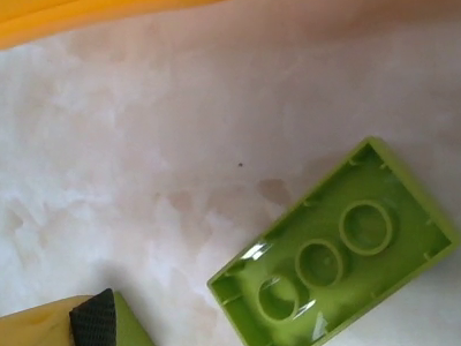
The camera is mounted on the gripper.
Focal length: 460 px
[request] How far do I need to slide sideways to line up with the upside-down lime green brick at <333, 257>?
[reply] Right: 0.4in.
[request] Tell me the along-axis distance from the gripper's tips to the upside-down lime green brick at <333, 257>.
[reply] 0.9in.
